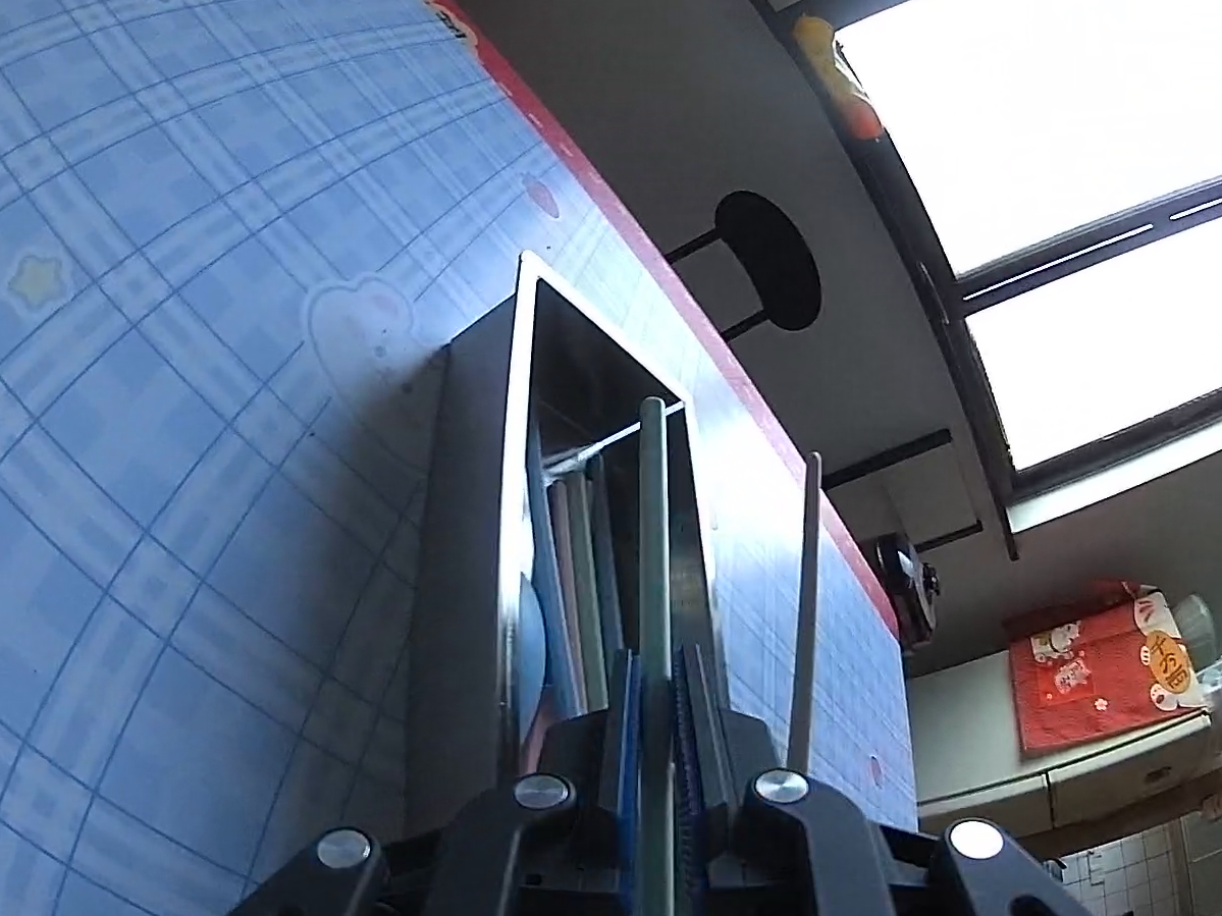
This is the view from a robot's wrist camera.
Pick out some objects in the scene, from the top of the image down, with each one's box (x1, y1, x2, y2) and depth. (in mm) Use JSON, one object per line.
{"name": "black stool", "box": [666, 191, 821, 341], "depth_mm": 925}
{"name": "red cloth", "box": [1009, 592, 1201, 755], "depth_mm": 1362}
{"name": "white cabinet", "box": [907, 651, 1218, 836], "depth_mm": 1513}

